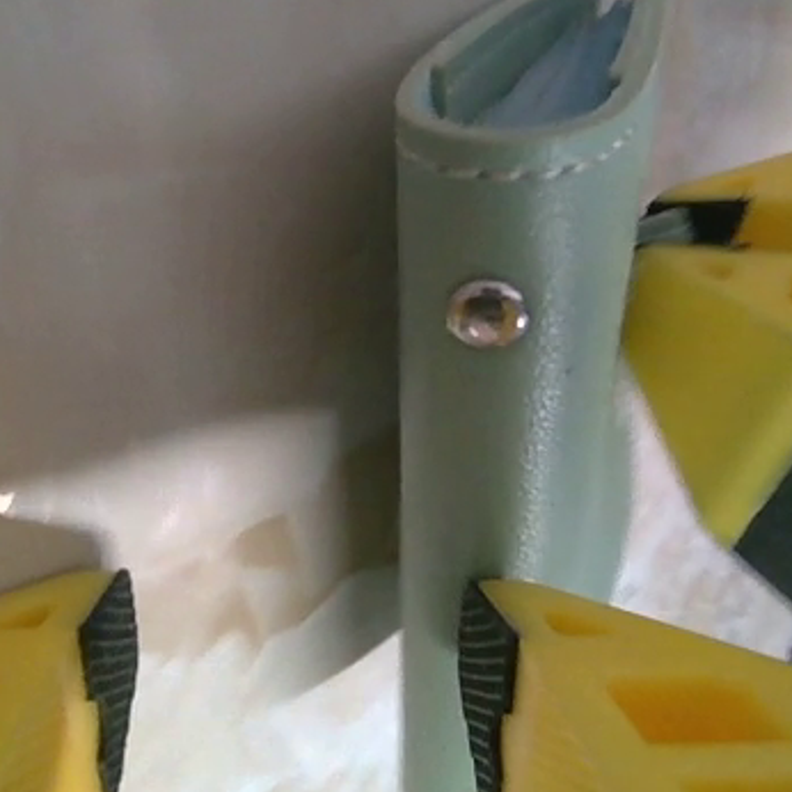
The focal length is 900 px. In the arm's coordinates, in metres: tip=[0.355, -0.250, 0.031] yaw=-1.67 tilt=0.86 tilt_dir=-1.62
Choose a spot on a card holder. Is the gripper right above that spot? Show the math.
Card holder: at (527, 397)
Going straight down, the gripper lands at: (197, 552)
Gap right in the picture ≈ 0.016 m
Gap up in the picture ≈ 0.025 m
Picture right, in the arm's axes = (cos(yaw), sin(yaw)) = (cos(-1.67), sin(-1.67)) = (-0.099, -0.995)
Picture up, in the arm's axes = (-sin(yaw), cos(yaw)) = (0.995, -0.099)
Move = gap right · picture right + gap up · picture up = 0.016 · (-0.099, -0.995) + 0.025 · (0.995, -0.099) = (0.023, -0.018) m
Target = tip + move = (0.355, -0.250) + (0.023, -0.018) = (0.378, -0.268) m
Length of the move = √(0.023² + (-0.018)²) = 0.029 m
Lined up (within 0.02 m)? 0.029 ≥ 0.02, so no
